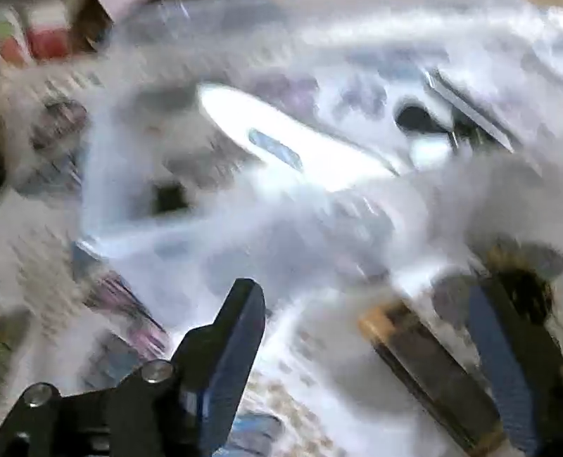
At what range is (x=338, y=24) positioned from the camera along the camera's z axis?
0.305 metres

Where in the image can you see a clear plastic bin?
(172, 216)

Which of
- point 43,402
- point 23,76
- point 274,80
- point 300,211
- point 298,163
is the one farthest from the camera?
point 274,80

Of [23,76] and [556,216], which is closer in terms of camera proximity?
[556,216]

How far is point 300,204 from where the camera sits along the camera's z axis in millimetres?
131

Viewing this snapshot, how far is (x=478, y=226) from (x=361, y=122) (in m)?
0.110

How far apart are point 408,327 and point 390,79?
18.6 cm

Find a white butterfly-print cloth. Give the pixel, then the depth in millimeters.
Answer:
[298, 427], 159 millimeters

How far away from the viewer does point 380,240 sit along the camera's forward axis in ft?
0.540

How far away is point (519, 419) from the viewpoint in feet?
0.227

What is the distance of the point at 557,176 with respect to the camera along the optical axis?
0.533 ft

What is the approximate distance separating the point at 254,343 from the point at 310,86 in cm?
21.3

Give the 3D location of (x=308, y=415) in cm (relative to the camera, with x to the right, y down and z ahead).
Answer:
(0.8, 7.5, 16.1)

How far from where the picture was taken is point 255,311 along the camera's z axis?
0.114 metres

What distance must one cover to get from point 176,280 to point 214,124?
136mm

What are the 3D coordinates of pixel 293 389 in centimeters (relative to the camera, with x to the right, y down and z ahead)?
(0.3, 6.5, 16.8)

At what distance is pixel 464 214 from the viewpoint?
16.6cm

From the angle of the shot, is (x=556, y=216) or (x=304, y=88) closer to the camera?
(x=556, y=216)

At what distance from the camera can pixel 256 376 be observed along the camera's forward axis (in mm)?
172
